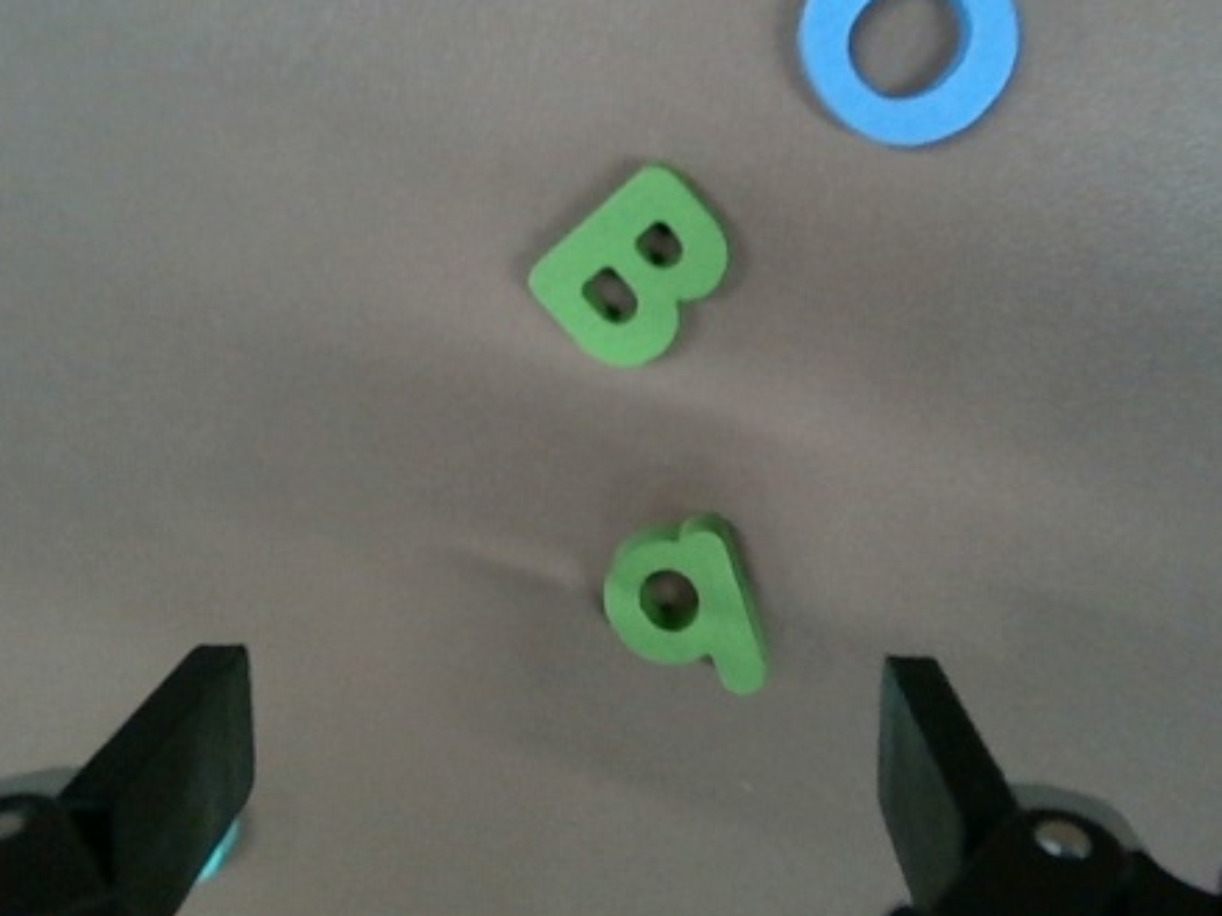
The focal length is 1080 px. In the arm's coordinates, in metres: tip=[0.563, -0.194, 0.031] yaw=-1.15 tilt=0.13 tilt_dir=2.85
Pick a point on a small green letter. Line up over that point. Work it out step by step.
Small green letter: pixel (677, 599)
Spot straight below the gripper: (596, 596)
Gap right in the image ≈ 0.014 m
Gap up in the image ≈ 0.000 m
Image right, in the arm's axes = (cos(yaw), sin(yaw)) = (cos(-1.15), sin(-1.15)) = (0.408, -0.913)
Image up, in the arm's axes = (-sin(yaw), cos(yaw)) = (0.913, 0.408)
Move = gap right * image right + gap up * image up = 0.014 * (0.408, -0.913) + 0.000 * (0.913, 0.408) = (0.006, -0.013) m
New position = tip + move = (0.563, -0.194) + (0.006, -0.013) = (0.569, -0.207) m
Distance to move = sqrt(0.006^2 + (-0.013)^2) = 0.014 m
Lined up before moving (within 0.02 m)? 0.014 < 0.02, so yes
